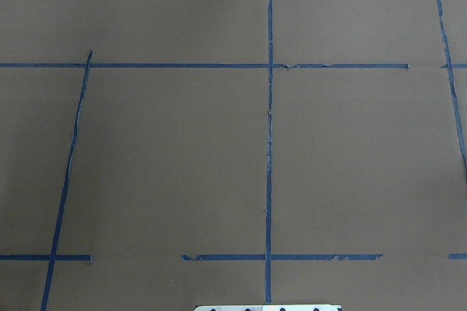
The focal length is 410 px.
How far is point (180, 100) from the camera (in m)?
0.87
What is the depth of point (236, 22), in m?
0.94
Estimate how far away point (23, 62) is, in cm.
89.6
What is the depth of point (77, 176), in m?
0.81
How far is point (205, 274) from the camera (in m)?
0.74
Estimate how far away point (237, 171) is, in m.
0.81
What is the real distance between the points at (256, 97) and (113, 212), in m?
0.37
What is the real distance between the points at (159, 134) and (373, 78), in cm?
47.6
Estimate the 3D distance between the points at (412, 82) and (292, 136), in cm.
29.3
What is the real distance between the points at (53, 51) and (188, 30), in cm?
30.0
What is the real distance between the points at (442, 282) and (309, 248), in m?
0.25
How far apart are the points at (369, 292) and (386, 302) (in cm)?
3.2
